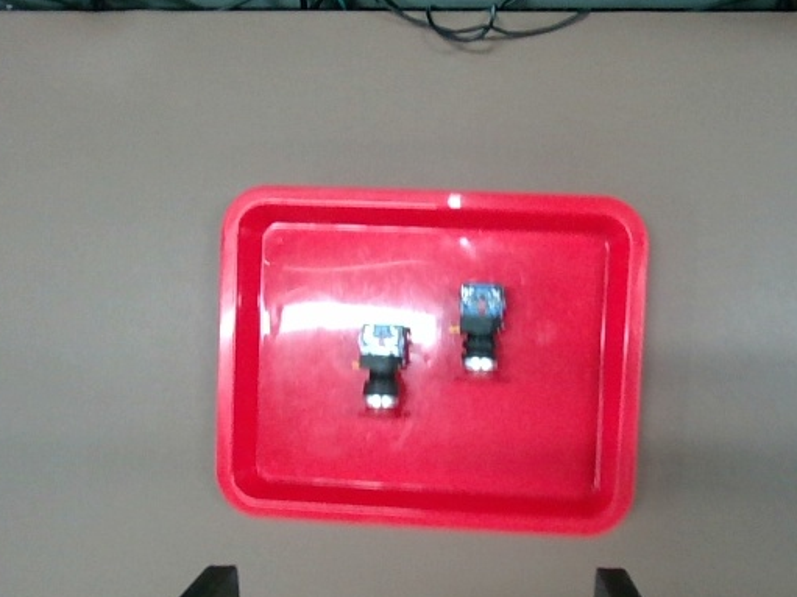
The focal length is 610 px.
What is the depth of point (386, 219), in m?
0.486
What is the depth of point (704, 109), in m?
0.482
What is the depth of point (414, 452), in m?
0.506
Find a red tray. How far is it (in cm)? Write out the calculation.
Position in the image: (524, 448)
Opposite edges: (221, 350), (640, 367)
Apparent size = sqrt((640 - 221)^2 + (367 - 350)^2) = 419 px
Actual size ≈ 33.0 cm
Depth = focal length * actual size / apparent size = 610 * 33.0 / 419 = 48.0 cm
